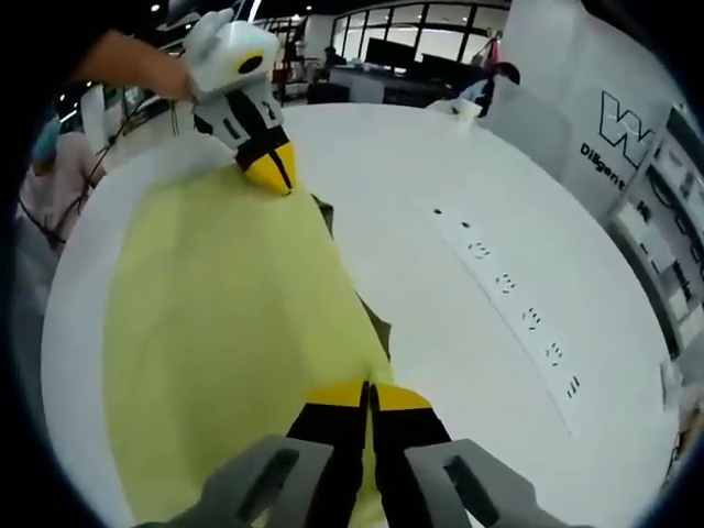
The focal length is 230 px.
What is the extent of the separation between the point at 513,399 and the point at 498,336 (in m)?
0.052

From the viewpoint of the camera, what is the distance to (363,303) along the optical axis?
0.155 meters

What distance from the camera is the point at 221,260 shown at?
0.500 ft

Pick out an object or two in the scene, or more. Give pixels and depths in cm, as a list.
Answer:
- white strip (518, 303): 17.7 cm

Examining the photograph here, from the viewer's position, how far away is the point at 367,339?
13.6cm

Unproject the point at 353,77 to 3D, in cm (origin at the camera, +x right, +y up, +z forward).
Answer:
(-10.3, 187.6, 162.3)

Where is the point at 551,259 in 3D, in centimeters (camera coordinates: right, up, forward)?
(23.9, 2.0, 22.7)

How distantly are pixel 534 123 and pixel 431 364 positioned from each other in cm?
105.3

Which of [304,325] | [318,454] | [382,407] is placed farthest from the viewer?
[304,325]

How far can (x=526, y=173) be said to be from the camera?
1.363ft

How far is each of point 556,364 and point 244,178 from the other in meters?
0.361

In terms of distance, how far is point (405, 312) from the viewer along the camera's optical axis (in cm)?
15.6

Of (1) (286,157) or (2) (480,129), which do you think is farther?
(2) (480,129)

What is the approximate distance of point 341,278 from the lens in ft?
0.524

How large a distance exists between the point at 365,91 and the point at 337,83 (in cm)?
55.8

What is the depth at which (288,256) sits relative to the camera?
164 mm

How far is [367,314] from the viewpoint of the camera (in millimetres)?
149

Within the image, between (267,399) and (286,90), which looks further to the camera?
(286,90)
